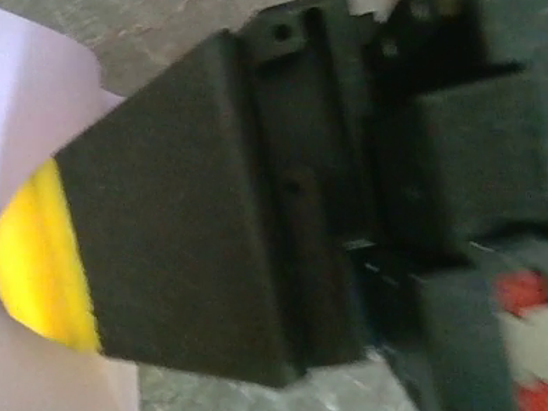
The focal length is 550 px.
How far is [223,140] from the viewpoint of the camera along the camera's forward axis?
8.4 cm

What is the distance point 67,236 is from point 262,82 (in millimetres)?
41

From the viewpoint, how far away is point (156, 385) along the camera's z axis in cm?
13.1

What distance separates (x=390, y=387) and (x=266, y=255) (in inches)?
4.63

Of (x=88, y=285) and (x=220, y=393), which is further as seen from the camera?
(x=220, y=393)

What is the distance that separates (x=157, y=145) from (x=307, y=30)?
3.0 centimetres

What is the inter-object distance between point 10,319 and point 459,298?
9.5cm

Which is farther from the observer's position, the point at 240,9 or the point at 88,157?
the point at 240,9

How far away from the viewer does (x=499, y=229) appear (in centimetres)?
6.5

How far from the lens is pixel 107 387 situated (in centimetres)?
12.3

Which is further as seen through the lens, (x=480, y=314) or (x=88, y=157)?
(x=88, y=157)

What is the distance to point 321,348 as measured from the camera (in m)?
0.090

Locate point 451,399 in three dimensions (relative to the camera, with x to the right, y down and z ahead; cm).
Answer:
(2.1, 2.3, 6.5)

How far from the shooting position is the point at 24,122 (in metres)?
0.136

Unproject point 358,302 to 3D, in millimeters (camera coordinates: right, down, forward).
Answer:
(13, 16, 89)

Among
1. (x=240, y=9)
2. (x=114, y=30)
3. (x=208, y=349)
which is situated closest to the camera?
(x=208, y=349)

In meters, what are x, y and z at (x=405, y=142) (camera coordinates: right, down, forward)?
(0.016, -0.008, 0.071)

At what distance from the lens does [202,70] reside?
84mm

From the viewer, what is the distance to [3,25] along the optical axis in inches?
5.63

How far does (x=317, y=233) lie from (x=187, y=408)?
0.071 m

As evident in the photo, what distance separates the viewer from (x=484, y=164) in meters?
0.064

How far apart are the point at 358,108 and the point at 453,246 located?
0.104 ft

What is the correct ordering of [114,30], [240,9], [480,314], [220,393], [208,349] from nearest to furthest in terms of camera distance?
[480,314]
[208,349]
[220,393]
[114,30]
[240,9]
